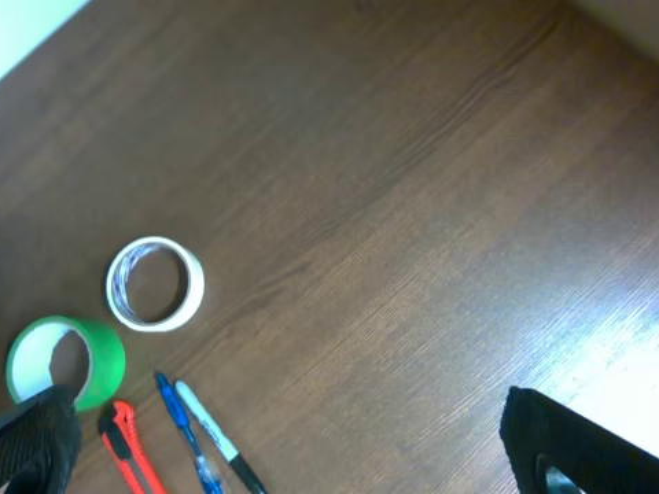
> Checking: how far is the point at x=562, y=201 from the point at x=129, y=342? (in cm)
Around 43.6 cm, point to point.
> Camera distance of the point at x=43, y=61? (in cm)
Roughly 50.1 cm from the viewpoint.
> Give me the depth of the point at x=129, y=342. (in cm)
That's 42.7 cm.
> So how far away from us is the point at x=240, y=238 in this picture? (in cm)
Close to 44.2 cm.
